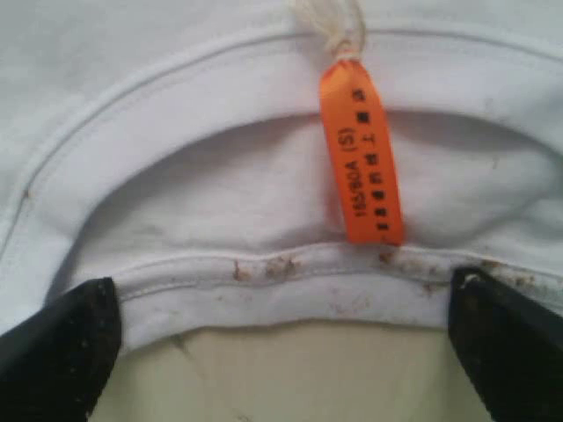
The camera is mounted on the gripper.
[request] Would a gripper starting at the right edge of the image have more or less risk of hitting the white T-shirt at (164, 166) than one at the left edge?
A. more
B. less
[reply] B. less
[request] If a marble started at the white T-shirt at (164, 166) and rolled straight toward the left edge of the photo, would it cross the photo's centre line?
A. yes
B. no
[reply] B. no
